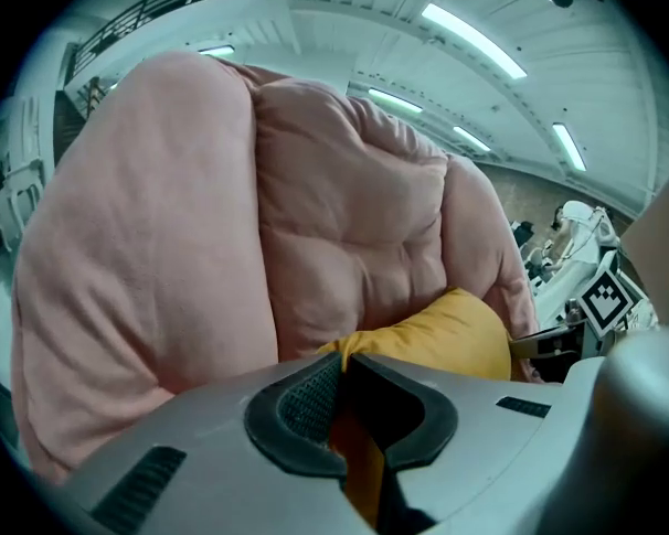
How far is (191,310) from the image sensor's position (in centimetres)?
7.1

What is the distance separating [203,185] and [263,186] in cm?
7.5

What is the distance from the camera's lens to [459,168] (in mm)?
291

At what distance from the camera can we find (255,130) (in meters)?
0.13

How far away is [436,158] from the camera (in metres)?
0.24

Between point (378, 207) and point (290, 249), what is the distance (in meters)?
0.12

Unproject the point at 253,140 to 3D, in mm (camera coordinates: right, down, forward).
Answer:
(-76, -117, 124)

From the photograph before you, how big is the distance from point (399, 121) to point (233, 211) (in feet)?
0.85

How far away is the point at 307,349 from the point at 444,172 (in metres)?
0.39

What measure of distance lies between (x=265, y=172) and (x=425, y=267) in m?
0.29

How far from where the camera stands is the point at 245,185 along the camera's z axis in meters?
0.12

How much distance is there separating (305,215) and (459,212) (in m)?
0.33

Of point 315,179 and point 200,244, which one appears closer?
point 200,244

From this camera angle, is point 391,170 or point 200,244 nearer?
point 200,244

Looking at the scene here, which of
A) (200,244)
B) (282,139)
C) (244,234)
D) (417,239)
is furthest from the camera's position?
(417,239)

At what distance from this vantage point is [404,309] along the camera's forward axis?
27.2 cm

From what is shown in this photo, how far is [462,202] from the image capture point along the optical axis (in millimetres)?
288

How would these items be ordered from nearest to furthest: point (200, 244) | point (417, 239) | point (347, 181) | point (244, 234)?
1. point (200, 244)
2. point (244, 234)
3. point (347, 181)
4. point (417, 239)

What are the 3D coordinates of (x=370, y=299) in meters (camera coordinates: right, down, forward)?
(0.052, 0.047, 0.236)

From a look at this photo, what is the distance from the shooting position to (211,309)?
84 mm

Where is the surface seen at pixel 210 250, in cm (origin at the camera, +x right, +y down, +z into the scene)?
(-7.4, -1.0, 8.7)

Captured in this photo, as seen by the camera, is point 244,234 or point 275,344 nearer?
point 244,234

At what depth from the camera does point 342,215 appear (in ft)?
0.63
